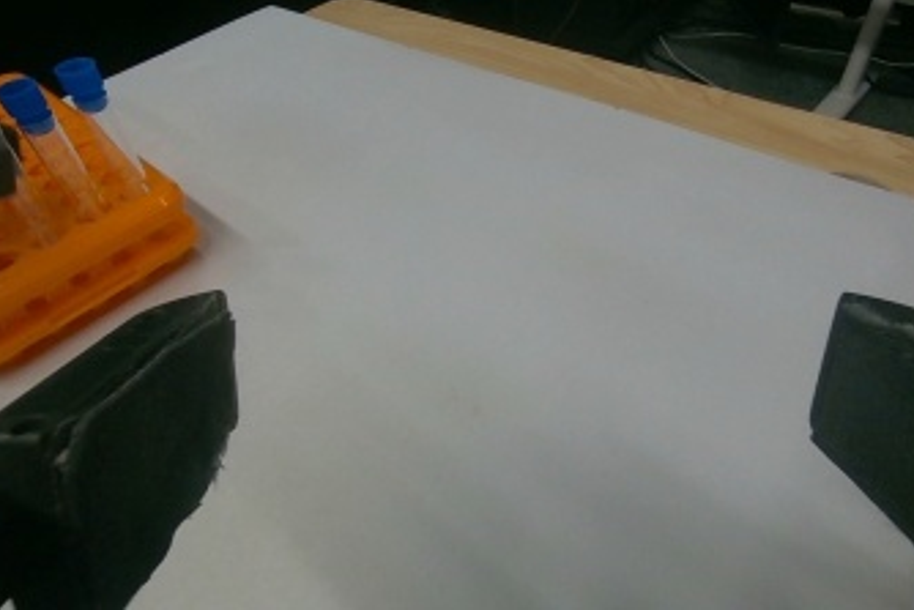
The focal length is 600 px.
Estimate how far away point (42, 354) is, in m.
0.294
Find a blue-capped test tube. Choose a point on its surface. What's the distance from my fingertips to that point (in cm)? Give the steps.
Where the fingertips would meet: at (508, 315), depth: about 11.2 cm
Blue-capped test tube: at (20, 97), depth: about 24.1 cm
Ahead = object depth - fingertip depth = 24.1 - 11.2 = 12.9 cm
Right of the fingertips: about -18.9 cm
Down from the fingertips: about -8.2 cm
Straight-line distance = sqrt(ahead^2 + right^2 + down^2) = sqrt(12.9^2 + (-18.9)^2 + (-8.2)^2) = 24.3 cm
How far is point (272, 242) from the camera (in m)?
0.341
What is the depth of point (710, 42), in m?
1.819
